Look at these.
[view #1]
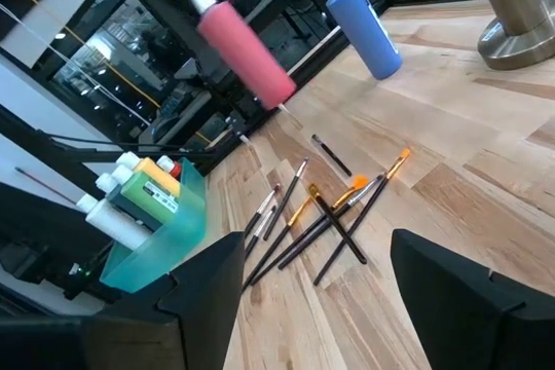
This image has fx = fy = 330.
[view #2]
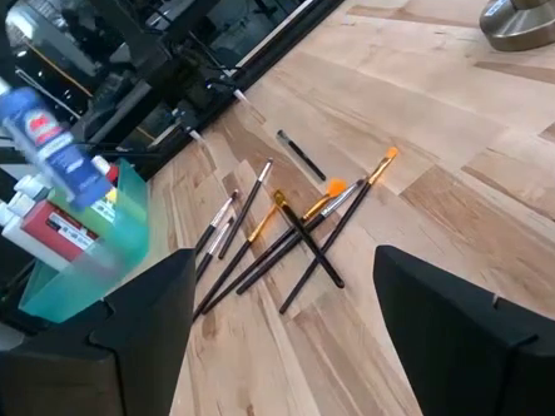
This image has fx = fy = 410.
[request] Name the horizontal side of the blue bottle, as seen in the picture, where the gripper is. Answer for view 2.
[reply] Right
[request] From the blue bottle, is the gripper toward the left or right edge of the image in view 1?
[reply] Left
